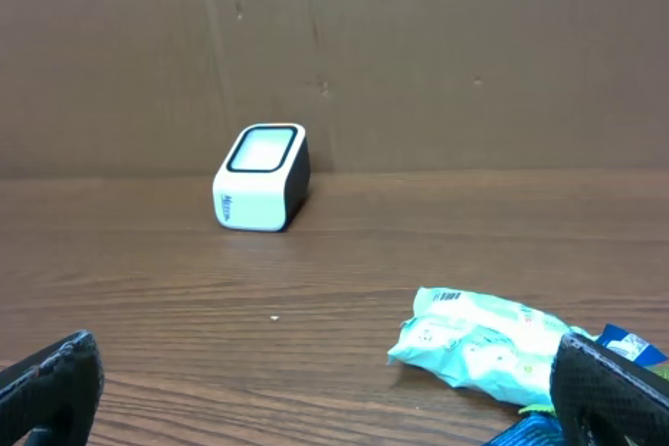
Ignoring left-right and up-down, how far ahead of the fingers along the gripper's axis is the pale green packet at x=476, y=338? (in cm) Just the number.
16.7
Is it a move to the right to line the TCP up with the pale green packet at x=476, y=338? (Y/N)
Y
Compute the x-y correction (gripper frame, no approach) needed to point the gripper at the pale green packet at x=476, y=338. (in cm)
10.0 to the right, 14.8 down
